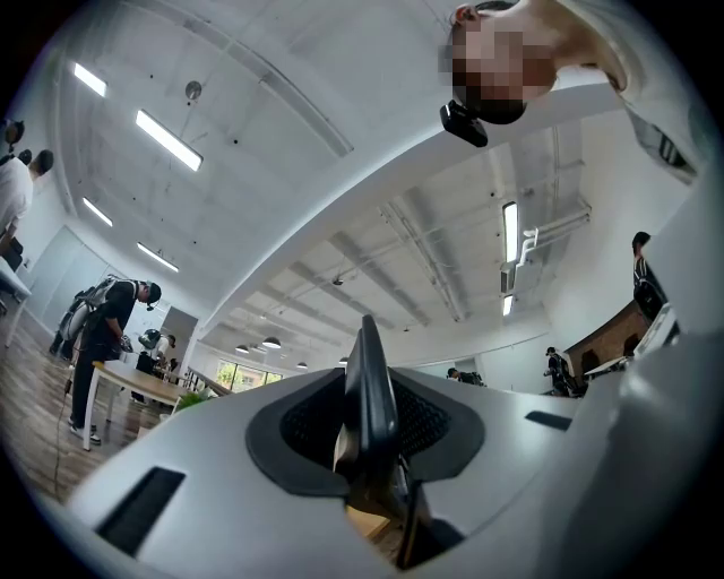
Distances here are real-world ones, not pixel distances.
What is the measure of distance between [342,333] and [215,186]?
21.513 ft

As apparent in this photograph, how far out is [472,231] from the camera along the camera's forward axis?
103.55 inches

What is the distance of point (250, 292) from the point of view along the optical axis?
2.046m

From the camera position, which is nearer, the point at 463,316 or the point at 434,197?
the point at 434,197

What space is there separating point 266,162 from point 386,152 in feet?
7.018

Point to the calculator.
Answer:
(370, 390)

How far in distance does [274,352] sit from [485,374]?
322.65 inches

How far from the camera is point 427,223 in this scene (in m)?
2.620

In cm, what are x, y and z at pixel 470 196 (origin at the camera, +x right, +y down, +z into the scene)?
(162.8, -135.7, 212.6)

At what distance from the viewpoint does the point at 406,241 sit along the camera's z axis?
277.5 cm

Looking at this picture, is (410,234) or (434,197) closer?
(434,197)

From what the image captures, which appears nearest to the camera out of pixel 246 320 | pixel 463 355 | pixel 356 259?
pixel 356 259

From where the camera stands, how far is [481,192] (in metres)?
2.038

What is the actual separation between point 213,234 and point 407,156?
4330 millimetres

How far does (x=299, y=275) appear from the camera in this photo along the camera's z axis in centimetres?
412.9

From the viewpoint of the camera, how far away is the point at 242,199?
2536mm

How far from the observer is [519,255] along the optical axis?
7.086ft

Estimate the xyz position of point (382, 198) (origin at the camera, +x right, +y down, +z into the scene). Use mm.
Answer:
(145, -570, 1024)
